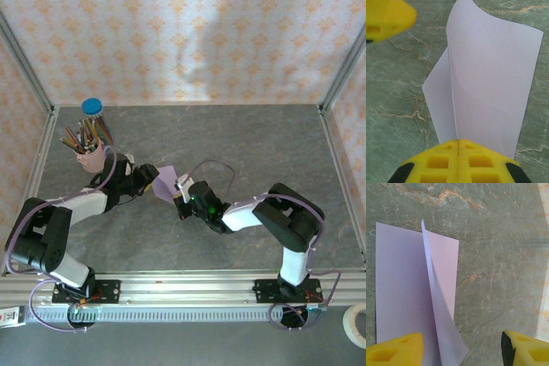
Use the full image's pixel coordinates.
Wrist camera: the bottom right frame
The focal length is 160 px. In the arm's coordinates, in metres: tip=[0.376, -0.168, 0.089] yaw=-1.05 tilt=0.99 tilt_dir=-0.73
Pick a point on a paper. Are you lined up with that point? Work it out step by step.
Paper: at (402, 284)
Spot straight below the gripper: (391, 312)
Gap right in the picture ≈ 0.012 m
Gap up in the picture ≈ 0.022 m
Picture right, in the arm's axes = (cos(yaw), sin(yaw)) = (cos(-1.05), sin(-1.05)) = (0.498, -0.867)
Picture up, in the arm's axes = (-sin(yaw), cos(yaw)) = (0.867, 0.498)
Move = gap right × picture right + gap up × picture up = 0.012 × (0.498, -0.867) + 0.022 × (0.867, 0.498) = (0.025, 0.001) m
Target = tip + move = (0.376, -0.168) + (0.025, 0.001) = (0.401, -0.167) m
Distance to move = √(0.025² + 0.001²) = 0.025 m
Lined up (within 0.02 m)? 0.025 ≥ 0.02, so no
